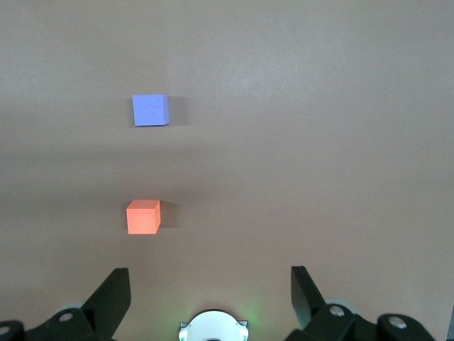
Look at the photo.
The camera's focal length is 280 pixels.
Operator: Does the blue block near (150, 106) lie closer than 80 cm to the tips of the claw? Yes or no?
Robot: Yes.
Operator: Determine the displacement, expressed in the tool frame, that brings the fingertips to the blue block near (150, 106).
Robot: Left: 14.1 cm, up: 14.3 cm and forward: 40.3 cm.
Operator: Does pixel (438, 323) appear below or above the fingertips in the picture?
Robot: Below.
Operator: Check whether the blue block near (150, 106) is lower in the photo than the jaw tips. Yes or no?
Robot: No.
